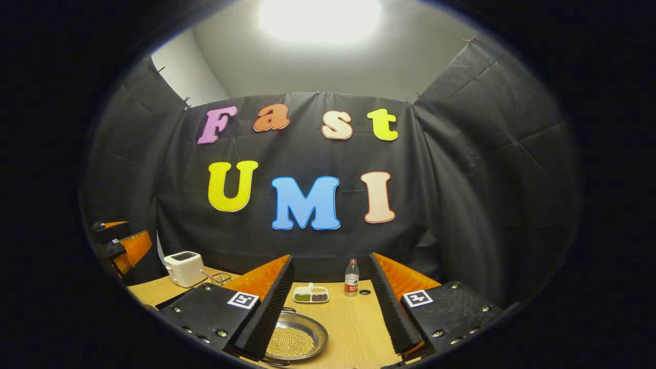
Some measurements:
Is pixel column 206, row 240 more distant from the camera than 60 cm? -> yes
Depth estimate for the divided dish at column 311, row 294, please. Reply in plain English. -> The image puts the divided dish at column 311, row 294 at a depth of 61.6 cm.
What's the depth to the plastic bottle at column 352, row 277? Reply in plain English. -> From where the picture was taken, the plastic bottle at column 352, row 277 is about 61.4 cm away.
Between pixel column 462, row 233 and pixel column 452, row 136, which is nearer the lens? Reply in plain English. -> Out of pixel column 452, row 136 and pixel column 462, row 233, closest to the camera is pixel column 462, row 233.
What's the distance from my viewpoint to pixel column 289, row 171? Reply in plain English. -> The estimated depth of pixel column 289, row 171 from the camera is 85.5 cm.
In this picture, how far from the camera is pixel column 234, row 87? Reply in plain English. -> The z-distance from the camera to pixel column 234, row 87 is 201.0 cm.
